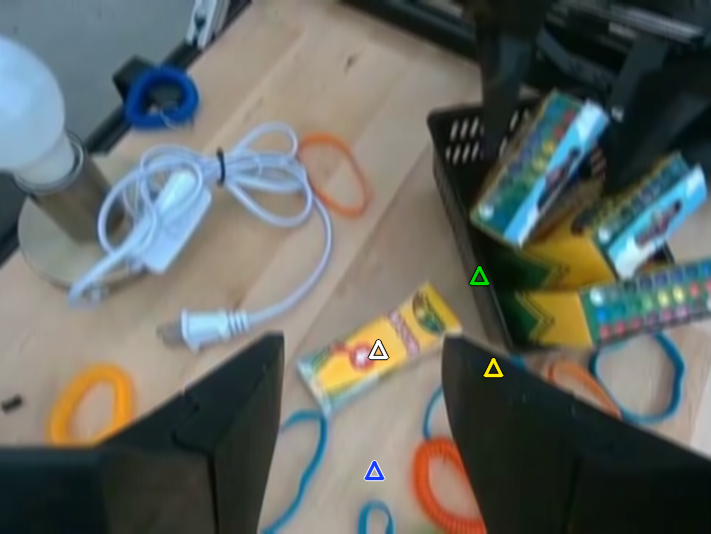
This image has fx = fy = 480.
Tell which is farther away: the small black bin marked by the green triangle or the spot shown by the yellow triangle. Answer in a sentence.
I think the small black bin marked by the green triangle.
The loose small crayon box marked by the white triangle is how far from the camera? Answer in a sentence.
The depth is 278 millimetres.
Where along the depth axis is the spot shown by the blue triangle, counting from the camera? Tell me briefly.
273 millimetres or so.
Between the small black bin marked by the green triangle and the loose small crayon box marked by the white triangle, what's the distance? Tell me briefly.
About 71 millimetres, straight-line.
